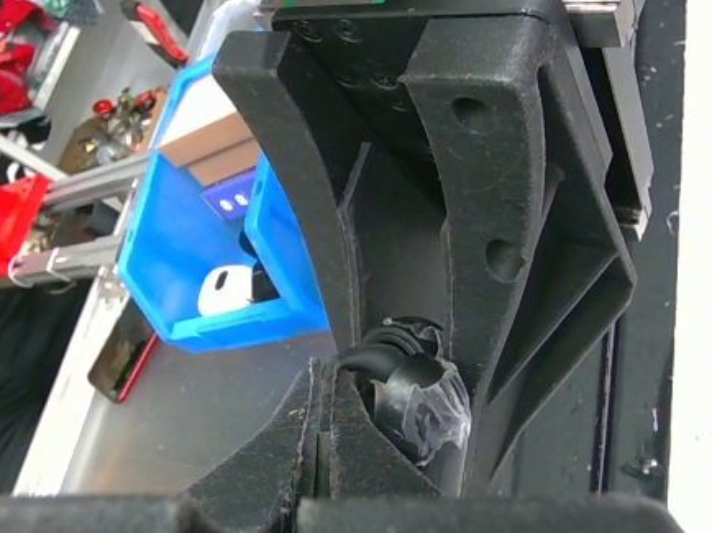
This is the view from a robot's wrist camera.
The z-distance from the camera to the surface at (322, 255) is 16.1 cm.
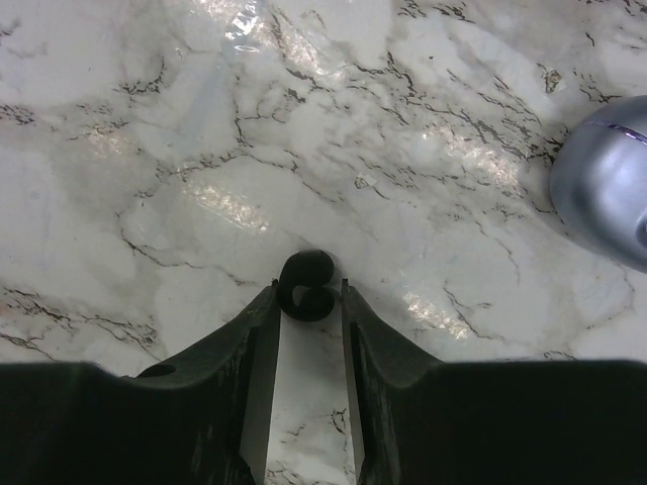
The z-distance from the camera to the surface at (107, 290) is 16.1 cm.
